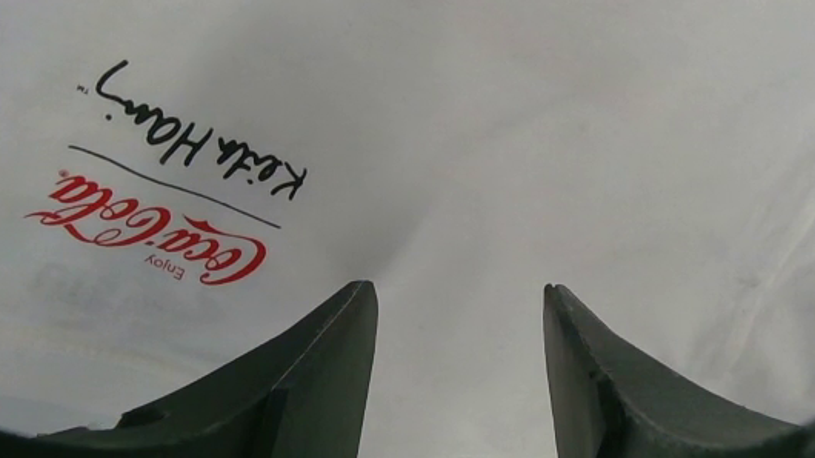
In 3D, how far are the fingertips from the white cloth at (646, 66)? Measure in meters.
0.110
